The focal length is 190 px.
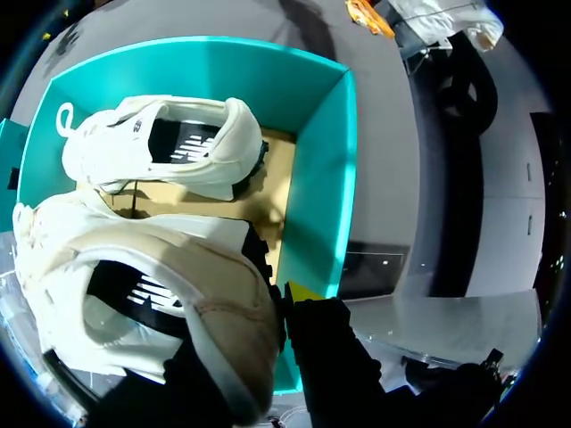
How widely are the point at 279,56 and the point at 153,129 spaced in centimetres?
15.3

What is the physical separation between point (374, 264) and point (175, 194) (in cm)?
32.9

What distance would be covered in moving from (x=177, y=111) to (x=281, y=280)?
223 millimetres

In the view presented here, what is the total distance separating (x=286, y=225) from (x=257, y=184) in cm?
6.4

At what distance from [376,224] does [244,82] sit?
0.927 ft

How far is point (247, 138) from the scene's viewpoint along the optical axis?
12.6 cm

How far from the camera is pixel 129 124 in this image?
0.372 ft

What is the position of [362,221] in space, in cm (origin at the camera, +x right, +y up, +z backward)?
(13.6, -1.5, -28.2)

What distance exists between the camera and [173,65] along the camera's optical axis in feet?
0.372

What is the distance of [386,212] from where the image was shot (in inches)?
11.55

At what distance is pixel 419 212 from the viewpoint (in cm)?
32.2

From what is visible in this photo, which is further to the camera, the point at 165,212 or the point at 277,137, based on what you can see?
the point at 277,137

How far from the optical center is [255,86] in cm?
15.3

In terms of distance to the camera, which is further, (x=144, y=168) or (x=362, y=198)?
(x=362, y=198)

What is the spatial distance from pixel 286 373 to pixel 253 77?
0.287m

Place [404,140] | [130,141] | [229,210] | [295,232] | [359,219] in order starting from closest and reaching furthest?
[130,141], [295,232], [229,210], [359,219], [404,140]

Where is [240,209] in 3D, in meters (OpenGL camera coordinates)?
(-0.047, 0.003, -0.235)

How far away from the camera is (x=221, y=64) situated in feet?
0.398

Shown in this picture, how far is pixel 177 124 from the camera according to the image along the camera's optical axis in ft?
0.564

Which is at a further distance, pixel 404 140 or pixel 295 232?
pixel 404 140

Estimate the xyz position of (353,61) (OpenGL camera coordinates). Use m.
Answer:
(0.157, 0.312, -0.274)

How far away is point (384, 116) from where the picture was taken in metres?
0.289

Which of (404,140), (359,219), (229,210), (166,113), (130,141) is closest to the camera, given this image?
(130,141)
